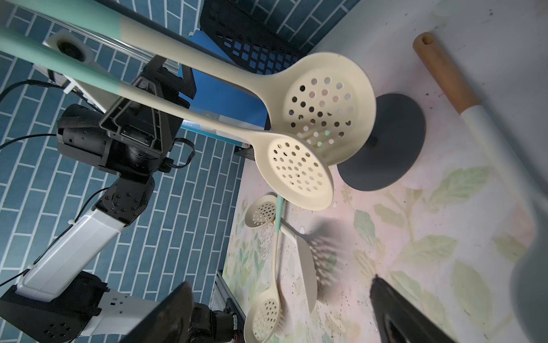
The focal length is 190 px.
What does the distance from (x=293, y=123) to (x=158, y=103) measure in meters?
0.133

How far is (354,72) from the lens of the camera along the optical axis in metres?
0.175

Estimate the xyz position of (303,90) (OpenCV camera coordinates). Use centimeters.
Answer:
(2.8, -8.3, 19.7)

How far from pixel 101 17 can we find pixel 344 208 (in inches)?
12.95

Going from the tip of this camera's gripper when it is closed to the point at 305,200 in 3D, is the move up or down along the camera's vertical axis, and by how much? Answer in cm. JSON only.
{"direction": "up", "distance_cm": 2.4}

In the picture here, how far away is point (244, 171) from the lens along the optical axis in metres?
0.823

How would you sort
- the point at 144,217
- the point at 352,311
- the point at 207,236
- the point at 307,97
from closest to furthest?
the point at 307,97 < the point at 352,311 < the point at 144,217 < the point at 207,236

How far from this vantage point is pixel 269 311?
42.3cm

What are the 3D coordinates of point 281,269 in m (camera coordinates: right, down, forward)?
(0.011, 0.195, 0.438)

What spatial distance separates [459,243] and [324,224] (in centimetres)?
18.7

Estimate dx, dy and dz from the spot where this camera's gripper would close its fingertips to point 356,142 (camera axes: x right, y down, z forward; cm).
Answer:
(8.5, -8.5, 11.0)

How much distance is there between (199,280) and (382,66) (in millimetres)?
896

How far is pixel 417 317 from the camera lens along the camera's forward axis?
0.067m

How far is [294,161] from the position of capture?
0.216 metres

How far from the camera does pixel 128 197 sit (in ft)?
0.991

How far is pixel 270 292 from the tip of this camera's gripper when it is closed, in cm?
39.4

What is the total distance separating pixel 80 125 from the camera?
0.852 ft

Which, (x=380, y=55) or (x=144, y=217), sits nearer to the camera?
(x=380, y=55)

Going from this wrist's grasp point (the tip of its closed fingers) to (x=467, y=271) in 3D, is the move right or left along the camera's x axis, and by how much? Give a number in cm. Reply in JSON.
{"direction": "right", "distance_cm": 17.7}

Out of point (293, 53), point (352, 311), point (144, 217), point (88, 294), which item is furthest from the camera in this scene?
point (144, 217)

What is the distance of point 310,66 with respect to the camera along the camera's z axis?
183 millimetres

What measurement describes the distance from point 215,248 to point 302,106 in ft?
2.577

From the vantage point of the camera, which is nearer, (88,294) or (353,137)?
(353,137)

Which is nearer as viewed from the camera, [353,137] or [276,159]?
[353,137]

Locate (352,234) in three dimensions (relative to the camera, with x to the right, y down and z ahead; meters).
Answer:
(0.116, 0.080, 0.293)

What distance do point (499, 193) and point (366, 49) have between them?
1.004ft

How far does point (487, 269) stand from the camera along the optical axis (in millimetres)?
167
